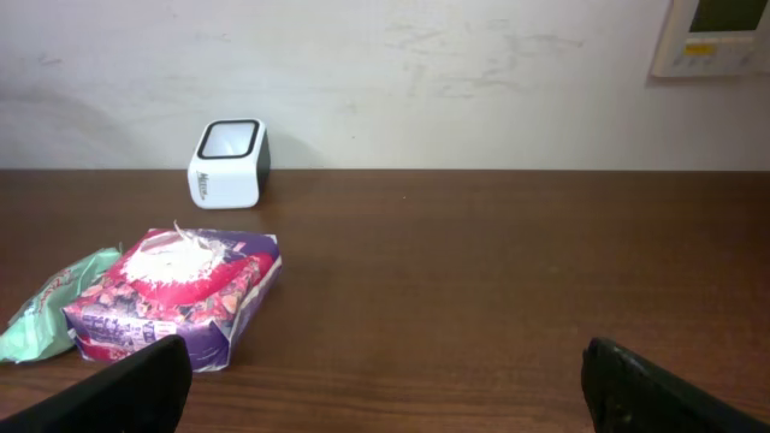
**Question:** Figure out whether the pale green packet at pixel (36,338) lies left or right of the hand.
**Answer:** Left

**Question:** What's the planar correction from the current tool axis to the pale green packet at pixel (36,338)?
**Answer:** 253 mm left / 128 mm down

